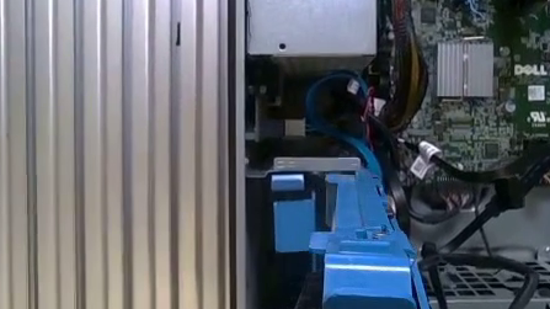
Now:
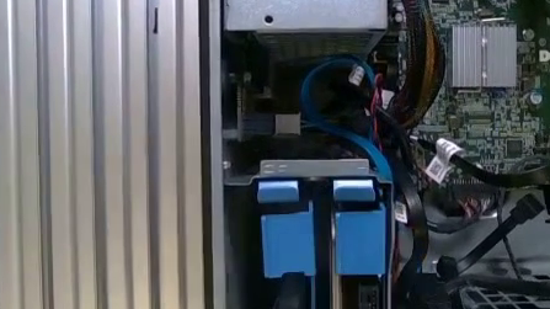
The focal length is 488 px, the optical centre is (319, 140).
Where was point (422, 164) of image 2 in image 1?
[409, 163]
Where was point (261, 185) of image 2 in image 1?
[274, 177]
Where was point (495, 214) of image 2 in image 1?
[473, 208]
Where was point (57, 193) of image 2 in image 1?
[90, 185]
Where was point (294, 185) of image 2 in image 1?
[301, 177]
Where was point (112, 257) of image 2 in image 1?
[138, 241]
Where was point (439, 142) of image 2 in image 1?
[422, 144]
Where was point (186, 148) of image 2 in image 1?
[204, 146]
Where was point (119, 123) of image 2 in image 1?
[146, 124]
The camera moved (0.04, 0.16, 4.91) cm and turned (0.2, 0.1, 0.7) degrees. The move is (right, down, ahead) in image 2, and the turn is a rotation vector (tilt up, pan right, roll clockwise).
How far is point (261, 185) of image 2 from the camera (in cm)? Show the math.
Same point in image 1: (274, 177)
Lens distortion: small
With the camera's turn undone = (274, 177) rotated by (-0.2, -0.1, -0.7) degrees = (274, 179)
Parallax in x = 274 - 261 = 13 px
Pixels from centre = 274 - 319 = -45 px
Depth = (focal length * move right - pixels from centre * move ahead) / parallax = (488 * 0.04 - (-45) * 4.91) / 13 = (19.52 - (-220.95)) / 13 = 240.47 / 13 = 18.5 cm
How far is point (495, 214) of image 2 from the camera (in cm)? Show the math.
Same point in image 1: (473, 208)
Lens distortion: small
With the camera's turn undone = (473, 208) rotated by (-0.2, -0.1, -0.7) degrees = (473, 208)
Parallax in x = 473 - 495 = -22 px
Pixels from centre = 473 - 319 = 154 px
Depth = (focal length * move right - pixels from centre * move ahead) / parallax = (488 * 0.04 - 154 * 4.91) / (-22) = (19.52 - 756.14) / (-22) = -736.62 / (-22) = 33.5 cm
